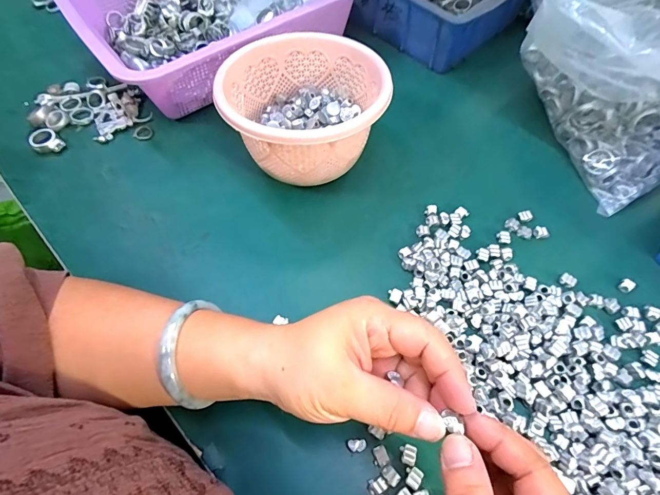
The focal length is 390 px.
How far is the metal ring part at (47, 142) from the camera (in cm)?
40.7
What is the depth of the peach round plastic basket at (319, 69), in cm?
36.9
